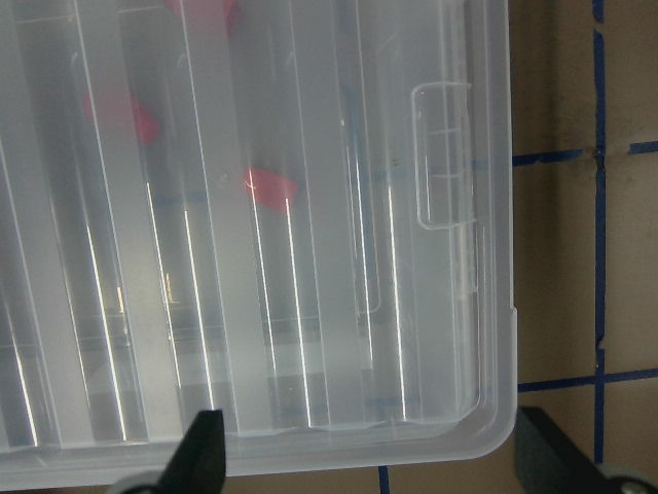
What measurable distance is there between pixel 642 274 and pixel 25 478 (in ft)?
1.824

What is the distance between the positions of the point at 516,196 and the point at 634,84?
15.0cm

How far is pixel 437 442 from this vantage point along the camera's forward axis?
308 millimetres

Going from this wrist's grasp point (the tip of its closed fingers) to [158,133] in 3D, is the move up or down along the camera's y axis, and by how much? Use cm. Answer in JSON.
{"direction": "up", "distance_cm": 14.1}

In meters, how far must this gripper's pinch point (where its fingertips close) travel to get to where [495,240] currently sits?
0.173

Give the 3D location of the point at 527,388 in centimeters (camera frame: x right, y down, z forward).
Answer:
(20.6, 15.4, 50.6)

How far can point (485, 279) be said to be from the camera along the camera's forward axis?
29.8 centimetres

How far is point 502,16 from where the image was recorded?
0.276 m

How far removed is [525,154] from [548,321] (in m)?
0.173

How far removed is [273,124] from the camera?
0.345 metres

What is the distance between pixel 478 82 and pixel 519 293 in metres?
0.275

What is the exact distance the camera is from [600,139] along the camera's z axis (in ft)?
1.503

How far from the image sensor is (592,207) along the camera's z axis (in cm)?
47.0

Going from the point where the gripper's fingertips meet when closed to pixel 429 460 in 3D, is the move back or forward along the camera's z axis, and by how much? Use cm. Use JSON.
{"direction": "forward", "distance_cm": 14.6}

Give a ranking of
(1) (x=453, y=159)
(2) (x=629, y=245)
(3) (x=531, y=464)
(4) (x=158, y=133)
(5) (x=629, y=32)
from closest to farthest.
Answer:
(3) (x=531, y=464), (1) (x=453, y=159), (4) (x=158, y=133), (5) (x=629, y=32), (2) (x=629, y=245)

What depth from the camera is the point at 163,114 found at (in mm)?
346

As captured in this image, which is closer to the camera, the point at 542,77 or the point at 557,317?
the point at 542,77

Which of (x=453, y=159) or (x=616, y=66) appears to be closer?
(x=453, y=159)

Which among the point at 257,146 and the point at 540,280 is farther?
the point at 540,280

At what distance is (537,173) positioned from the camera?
0.464 m

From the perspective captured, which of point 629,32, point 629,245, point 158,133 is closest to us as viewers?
point 158,133

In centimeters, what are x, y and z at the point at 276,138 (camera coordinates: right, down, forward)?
(-4.3, -7.7, 34.6)

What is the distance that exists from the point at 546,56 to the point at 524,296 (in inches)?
9.25

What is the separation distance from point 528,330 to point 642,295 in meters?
0.120

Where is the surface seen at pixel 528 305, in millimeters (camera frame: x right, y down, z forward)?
(200, 63, 491)

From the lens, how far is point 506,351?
0.306 meters

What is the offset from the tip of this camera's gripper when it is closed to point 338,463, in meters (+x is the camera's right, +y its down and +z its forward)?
(-0.009, 0.081, 0.145)
